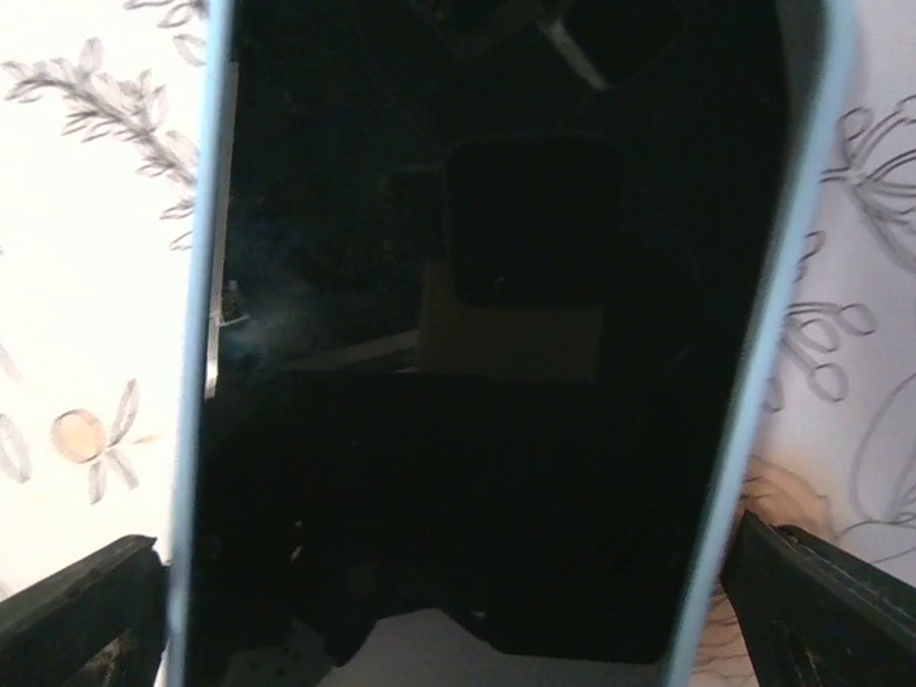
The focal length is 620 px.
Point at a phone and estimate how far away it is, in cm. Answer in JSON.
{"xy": [508, 179], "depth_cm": 8.4}
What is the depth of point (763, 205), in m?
0.08
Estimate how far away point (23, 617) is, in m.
0.07
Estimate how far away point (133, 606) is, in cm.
8.7
